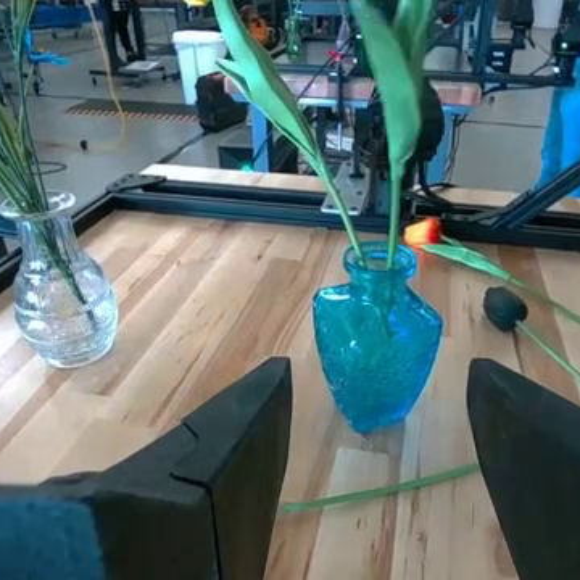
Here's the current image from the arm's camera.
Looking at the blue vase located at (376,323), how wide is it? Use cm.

Just about 8.2 cm.

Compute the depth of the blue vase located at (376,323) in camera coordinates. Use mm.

327 mm from the camera.

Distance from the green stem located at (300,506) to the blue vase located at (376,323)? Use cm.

12.1 cm

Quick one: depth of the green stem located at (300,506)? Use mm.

318 mm or so.

